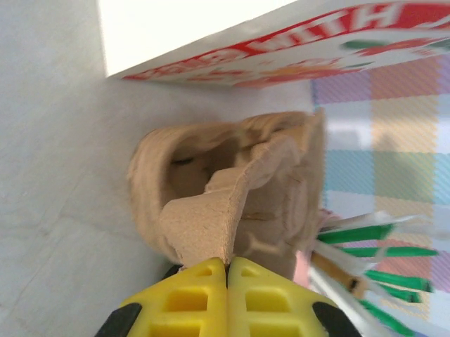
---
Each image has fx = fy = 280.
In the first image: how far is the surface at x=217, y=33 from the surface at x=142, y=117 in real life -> 138mm
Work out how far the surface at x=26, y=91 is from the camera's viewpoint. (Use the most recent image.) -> 192mm
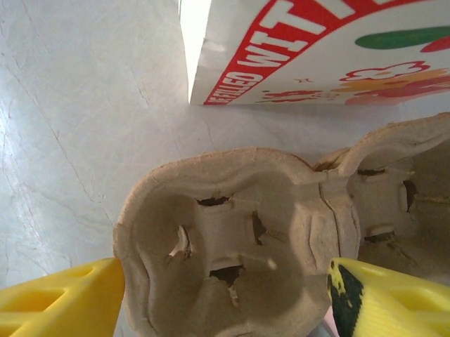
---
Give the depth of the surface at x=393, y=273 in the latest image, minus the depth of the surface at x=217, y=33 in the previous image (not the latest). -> -63mm
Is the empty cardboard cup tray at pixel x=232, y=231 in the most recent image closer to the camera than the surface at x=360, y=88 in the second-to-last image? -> Yes
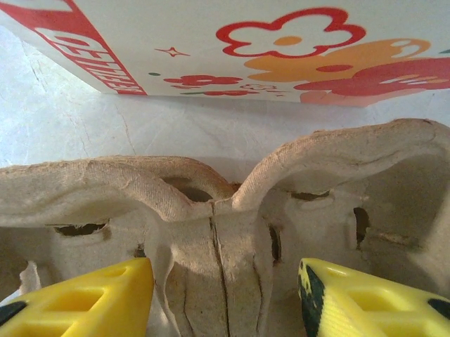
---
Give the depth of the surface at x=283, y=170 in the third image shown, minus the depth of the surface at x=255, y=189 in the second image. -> -83mm
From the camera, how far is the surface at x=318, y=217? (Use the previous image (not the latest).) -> 138mm
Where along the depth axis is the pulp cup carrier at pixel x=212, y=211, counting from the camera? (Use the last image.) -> 87mm
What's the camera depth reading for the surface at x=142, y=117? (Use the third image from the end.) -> 256mm
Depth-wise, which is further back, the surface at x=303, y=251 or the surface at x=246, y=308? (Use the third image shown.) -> The surface at x=303, y=251
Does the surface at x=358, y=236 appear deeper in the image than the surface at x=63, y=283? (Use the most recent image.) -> Yes
